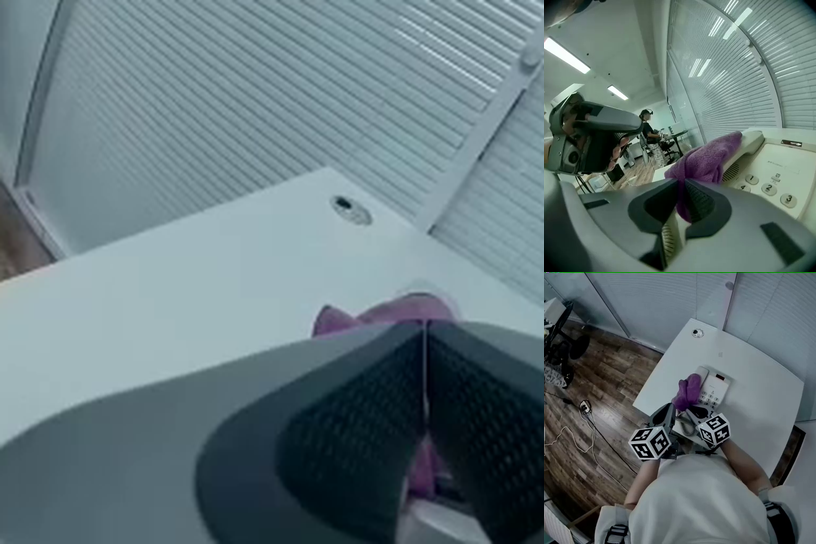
### How far into the scene is point (477, 163), counting from the camera? (in centimeters) Number only.
54.1

### Can you tell how far point (87, 6) is from the camera? (in centimeters) Number only.
90.1

### How far do you reckon point (207, 244) is from point (108, 6)? (in centimeters) Number only.
82.4

### Checking: how far is point (393, 194) from my camera right now? (in centimeters) Number only.
63.1

### Roughly how far is point (174, 260) from point (477, 163) in the actual scene? (in centimeters) Number only.
45.6

